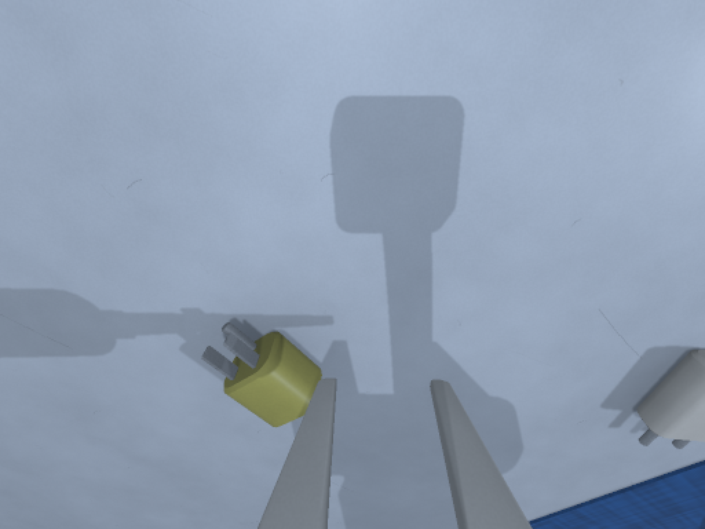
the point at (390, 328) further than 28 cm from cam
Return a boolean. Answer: False
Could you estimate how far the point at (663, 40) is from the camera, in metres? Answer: Approx. 0.091 m.
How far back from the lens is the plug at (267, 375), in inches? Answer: Approx. 5.2 in.
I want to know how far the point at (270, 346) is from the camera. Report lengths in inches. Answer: Approx. 5.5 in.
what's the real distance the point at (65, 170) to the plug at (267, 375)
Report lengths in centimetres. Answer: Approx. 10.2 cm.
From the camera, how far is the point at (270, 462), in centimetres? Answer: Approx. 21.2 cm.
